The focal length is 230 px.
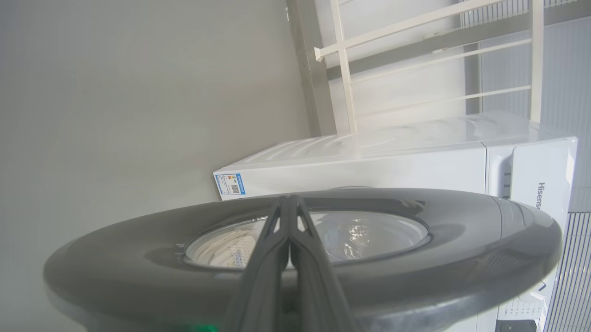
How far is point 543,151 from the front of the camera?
0.999 feet

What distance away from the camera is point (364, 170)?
0.422 metres

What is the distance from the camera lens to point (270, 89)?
846mm

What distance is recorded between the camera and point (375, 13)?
84.8 cm

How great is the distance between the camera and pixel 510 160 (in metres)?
0.329

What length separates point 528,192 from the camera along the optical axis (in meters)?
0.333

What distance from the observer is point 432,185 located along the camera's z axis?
1.297 ft

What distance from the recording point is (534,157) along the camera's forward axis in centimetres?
31.3
